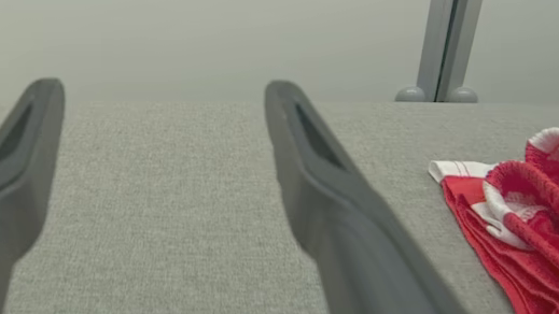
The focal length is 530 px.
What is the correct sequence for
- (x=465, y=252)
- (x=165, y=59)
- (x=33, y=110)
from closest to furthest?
(x=33, y=110)
(x=465, y=252)
(x=165, y=59)

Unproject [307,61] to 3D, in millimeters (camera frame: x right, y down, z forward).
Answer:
(40, -135, 760)

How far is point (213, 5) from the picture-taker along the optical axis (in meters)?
0.70

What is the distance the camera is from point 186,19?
0.71 m

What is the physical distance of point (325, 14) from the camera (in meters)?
0.72

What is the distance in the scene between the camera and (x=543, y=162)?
1.096 feet

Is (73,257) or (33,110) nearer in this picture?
(33,110)

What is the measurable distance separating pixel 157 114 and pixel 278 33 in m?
0.33

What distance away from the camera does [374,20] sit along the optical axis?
734 millimetres

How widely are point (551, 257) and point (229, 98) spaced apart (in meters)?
0.56

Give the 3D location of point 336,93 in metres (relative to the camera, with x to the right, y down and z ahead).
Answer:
(0.081, -0.093, 0.791)

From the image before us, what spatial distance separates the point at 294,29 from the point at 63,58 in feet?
1.11

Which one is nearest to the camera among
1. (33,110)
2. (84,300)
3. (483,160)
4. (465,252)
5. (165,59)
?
(33,110)

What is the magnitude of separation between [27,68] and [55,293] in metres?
0.56

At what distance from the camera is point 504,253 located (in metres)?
0.30

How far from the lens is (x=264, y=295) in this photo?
283mm

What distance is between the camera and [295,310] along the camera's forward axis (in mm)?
277

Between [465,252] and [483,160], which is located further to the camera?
[483,160]

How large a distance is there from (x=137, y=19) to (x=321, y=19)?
0.26 m

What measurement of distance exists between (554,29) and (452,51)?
130 millimetres

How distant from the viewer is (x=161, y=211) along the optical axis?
329 millimetres

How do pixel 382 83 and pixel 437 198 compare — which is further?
pixel 382 83

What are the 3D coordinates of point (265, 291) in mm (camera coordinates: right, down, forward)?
(-8, 67, 284)
